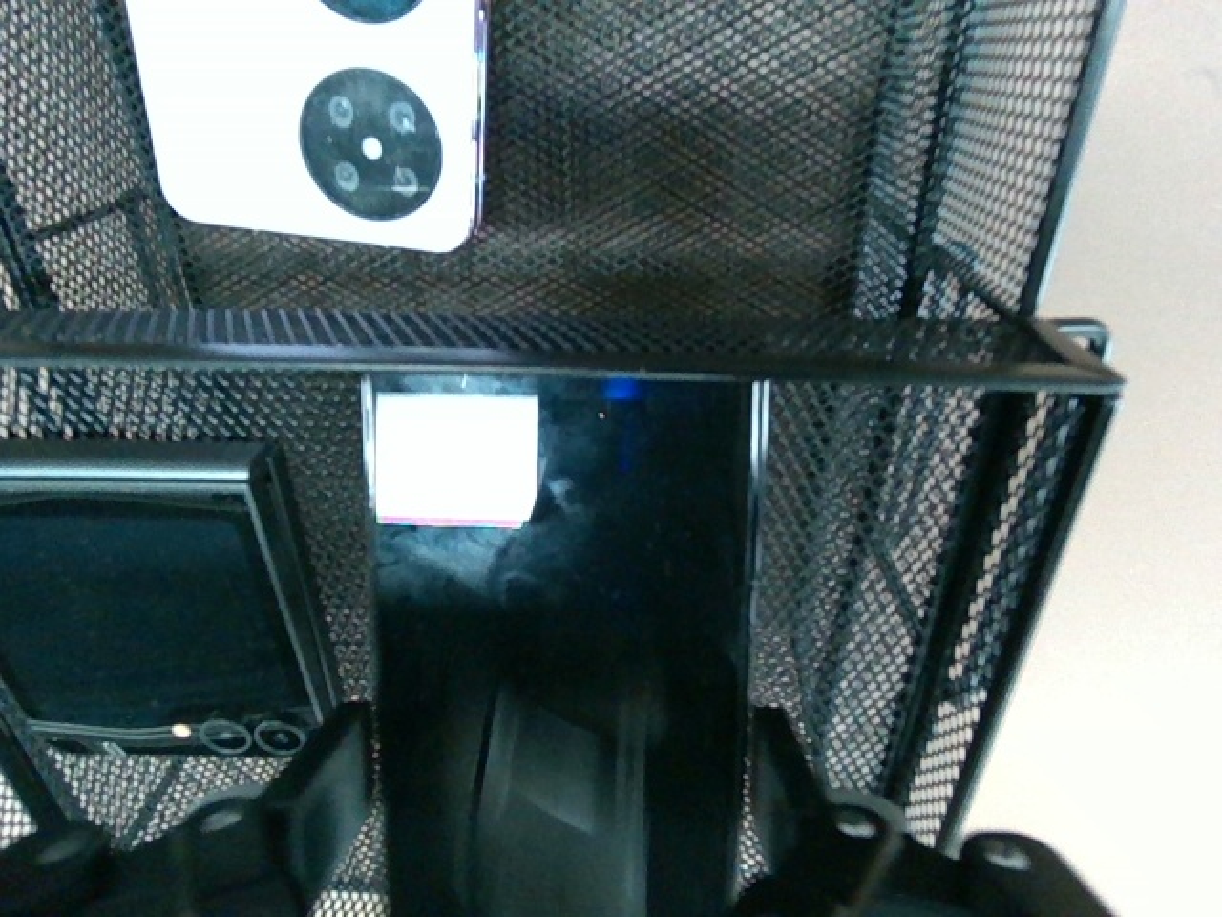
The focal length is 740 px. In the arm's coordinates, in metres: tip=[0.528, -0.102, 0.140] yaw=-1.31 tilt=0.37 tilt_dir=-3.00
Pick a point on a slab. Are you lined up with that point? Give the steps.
Slab: at (558, 631)
Where the gripper would land: (567, 730)
Offset right in the picture ≈ 0.001 m
Offset up in the picture ≈ 0.033 m
Picture right, in the arm's axes = (cos(yaw), sin(yaw)) = (cos(-1.31), sin(-1.31)) = (0.258, -0.966)
Picture up, in the arm's axes = (-sin(yaw), cos(yaw)) = (0.966, 0.258)
Move = offset right * picture right + offset up * picture up = 0.001 * (0.258, -0.966) + 0.033 * (0.966, 0.258) = (0.032, 0.008) m
Target = tip + move = (0.528, -0.102) + (0.032, 0.008) = (0.560, -0.094) m
Distance to move = sqrt(0.032^2 + 0.008^2) = 0.033 m
Lined up (within 0.02 m)? 0.033 >= 0.02, so no
